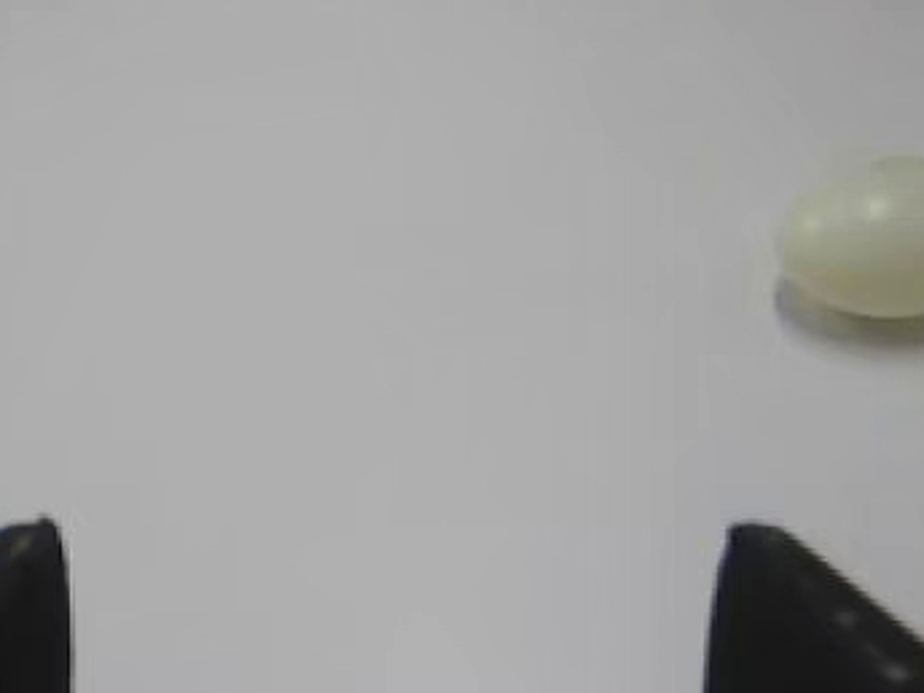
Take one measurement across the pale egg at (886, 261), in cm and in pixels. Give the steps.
True span: about 4.4 cm
Endpoints: (886, 159), (886, 320)
Apparent span = 320 - 159 = 161 px
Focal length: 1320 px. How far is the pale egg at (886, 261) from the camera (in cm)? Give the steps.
Depth = focal length * true span / apparent span = 1320 * 4.4 / 161 = 36.1 cm
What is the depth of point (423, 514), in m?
0.354
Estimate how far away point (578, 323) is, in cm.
38.6
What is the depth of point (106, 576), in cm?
35.3
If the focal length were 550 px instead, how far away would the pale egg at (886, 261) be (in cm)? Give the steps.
Depth = focal length * true span / apparent span = 550 * 4.4 / 161 = 15.0 cm
